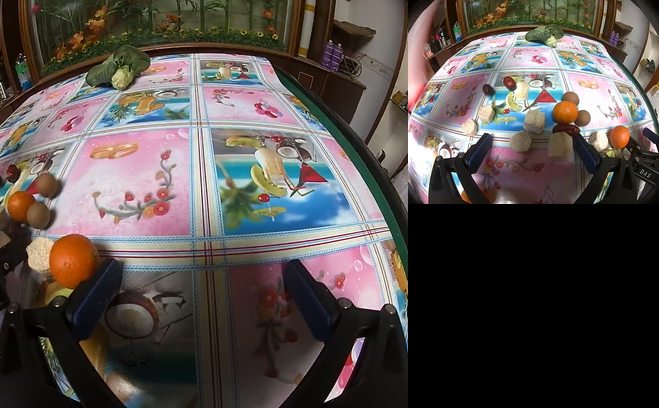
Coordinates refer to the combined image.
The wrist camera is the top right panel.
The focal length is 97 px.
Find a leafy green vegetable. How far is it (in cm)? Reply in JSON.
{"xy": [546, 33], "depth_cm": 26.3}
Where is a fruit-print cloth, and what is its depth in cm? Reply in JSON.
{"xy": [530, 61], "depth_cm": 22.1}
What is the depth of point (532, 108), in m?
0.139
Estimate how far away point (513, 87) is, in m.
0.154
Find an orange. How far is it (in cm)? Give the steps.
Location: (565, 111)
Endpoints: (565, 100), (565, 123)
Apparent size = 123 - 100 = 23 px
True size ~ 2.7 cm
Depth = focal length * true size / apparent size = 97 * 2.7 / 23 = 11.4 cm
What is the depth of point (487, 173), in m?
0.083
